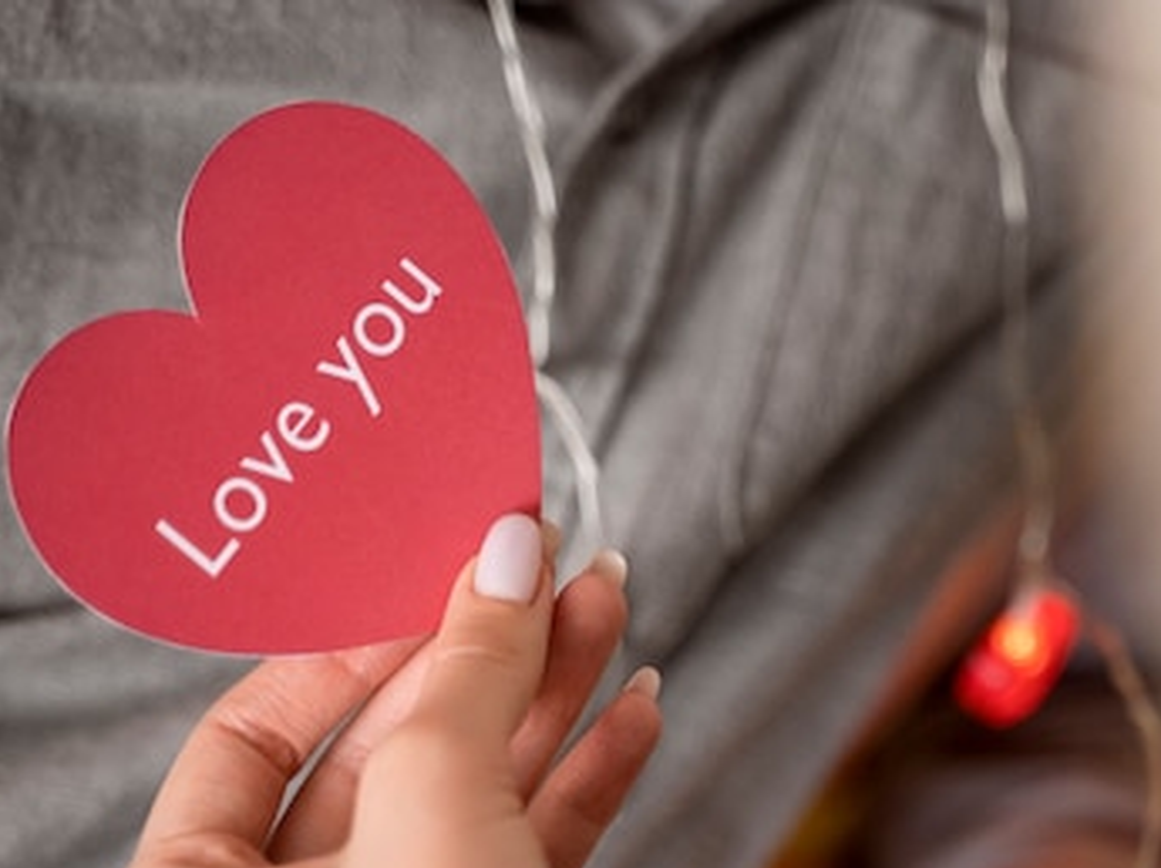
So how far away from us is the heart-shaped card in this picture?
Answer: About 38.9 cm.
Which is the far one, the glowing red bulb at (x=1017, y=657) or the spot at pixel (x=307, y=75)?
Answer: The glowing red bulb at (x=1017, y=657).
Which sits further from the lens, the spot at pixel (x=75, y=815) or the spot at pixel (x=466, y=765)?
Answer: The spot at pixel (x=75, y=815).
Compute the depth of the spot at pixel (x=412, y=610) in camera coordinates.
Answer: About 40.0 cm.
